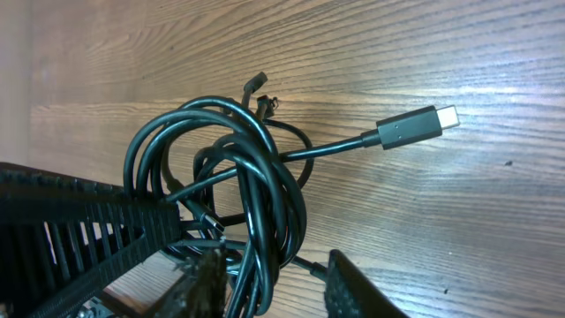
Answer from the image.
Give me the direct distance from point x=560, y=196 to point x=102, y=94. Report lengths in centimetres. Return JSON.
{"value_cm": 67.6}
What distance is point x=560, y=196 from the camera at, in centimetres? Return JSON.
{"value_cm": 20.8}
what depth is point x=102, y=94 at
Report lengths in centimetres. Return JSON.
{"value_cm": 56.1}
Camera-to-point x=418, y=27 range, in centimetres? Return JSON.
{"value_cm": 25.8}
How far is point x=325, y=256 from me, looking through this camera, in centimetres? Return JSON.
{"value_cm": 30.8}
